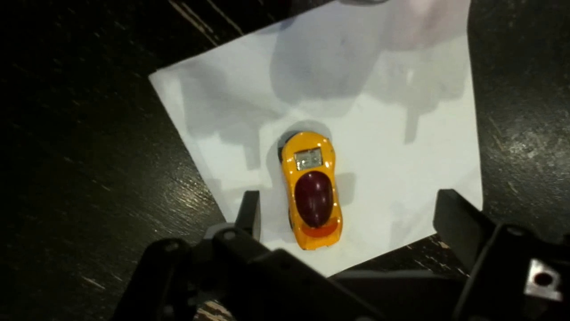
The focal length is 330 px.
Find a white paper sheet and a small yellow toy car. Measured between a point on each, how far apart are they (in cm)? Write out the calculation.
White paper sheet: at (401, 133), depth ~ 19.8 cm
Small yellow toy car: at (314, 192), depth ~ 18.3 cm
Gap across the image ~ 6.4 cm
Depth gap = 19.8 - 18.3 = 1.5 cm
Distance = sqrt(gap across the image**2 + depth gap**2) = sqrt(6.4**2 + 1.5**2) = 6.6 cm
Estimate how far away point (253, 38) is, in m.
0.162
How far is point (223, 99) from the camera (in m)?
0.171
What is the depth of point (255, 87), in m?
0.171
